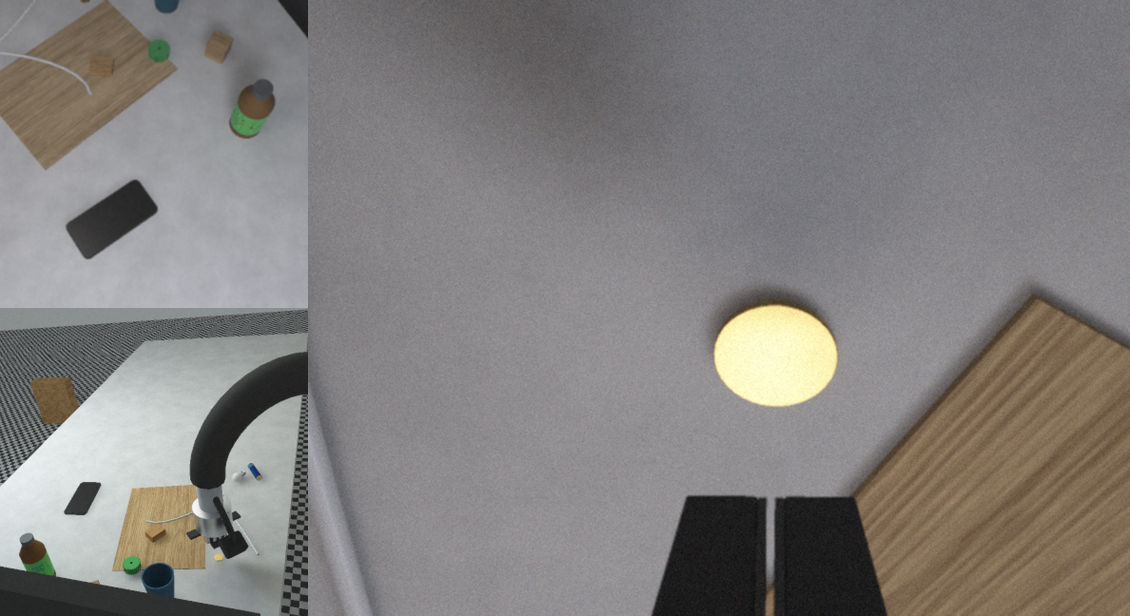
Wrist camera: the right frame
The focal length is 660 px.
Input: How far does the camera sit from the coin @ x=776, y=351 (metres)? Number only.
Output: 0.113
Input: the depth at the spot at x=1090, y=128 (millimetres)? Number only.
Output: 90
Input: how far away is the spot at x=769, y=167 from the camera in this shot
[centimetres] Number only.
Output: 9.8
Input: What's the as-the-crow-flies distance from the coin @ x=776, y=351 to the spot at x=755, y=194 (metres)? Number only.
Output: 0.028
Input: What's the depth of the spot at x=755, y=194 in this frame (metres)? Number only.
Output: 0.101
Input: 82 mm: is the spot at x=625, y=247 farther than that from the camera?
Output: yes
